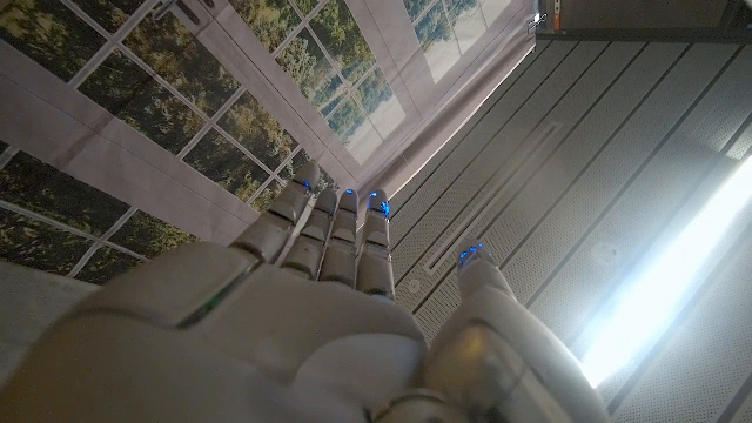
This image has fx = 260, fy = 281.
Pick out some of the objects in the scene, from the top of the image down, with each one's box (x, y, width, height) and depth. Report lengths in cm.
1. window print curtain: [0, 0, 529, 283]; 58.2 cm
2. white ceiling light: [583, 160, 169, 227]; 102.9 cm

